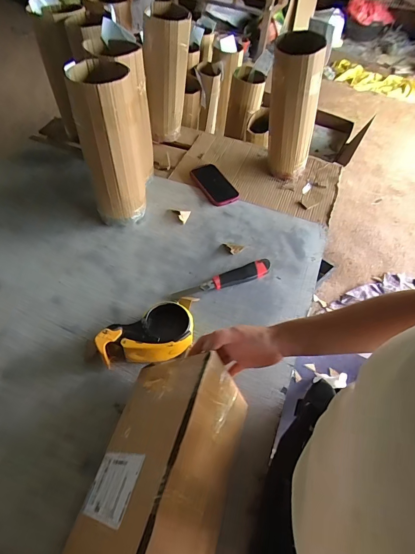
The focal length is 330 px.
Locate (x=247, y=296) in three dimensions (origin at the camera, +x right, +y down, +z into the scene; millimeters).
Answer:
(83, 42, 682)

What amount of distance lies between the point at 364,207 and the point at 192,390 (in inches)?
70.31

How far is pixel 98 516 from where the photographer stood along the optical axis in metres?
0.395

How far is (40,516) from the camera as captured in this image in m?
0.471

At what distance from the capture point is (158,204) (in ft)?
2.735

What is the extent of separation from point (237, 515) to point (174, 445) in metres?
0.215

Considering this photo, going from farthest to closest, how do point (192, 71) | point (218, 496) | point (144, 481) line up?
point (192, 71) → point (218, 496) → point (144, 481)

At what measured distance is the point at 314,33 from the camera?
60.6 cm

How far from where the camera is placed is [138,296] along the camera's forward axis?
68.4 centimetres

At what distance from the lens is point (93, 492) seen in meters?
0.441

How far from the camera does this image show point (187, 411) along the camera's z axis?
376 millimetres

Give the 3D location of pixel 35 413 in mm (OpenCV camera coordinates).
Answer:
(-287, 227, 544)

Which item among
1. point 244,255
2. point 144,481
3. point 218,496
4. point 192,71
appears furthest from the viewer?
point 192,71

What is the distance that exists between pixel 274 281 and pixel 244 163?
431 millimetres

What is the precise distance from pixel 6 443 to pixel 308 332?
49.9cm

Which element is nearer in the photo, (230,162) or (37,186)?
(37,186)

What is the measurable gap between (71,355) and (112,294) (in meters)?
0.145

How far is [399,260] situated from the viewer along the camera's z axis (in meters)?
1.631

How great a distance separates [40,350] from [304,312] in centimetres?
51.6

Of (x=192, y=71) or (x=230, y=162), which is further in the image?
(x=192, y=71)

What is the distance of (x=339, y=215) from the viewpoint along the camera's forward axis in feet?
6.041

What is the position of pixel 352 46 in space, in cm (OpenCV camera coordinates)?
(100.9, -159.9, 226.4)

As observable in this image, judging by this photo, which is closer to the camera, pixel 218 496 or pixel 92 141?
pixel 218 496
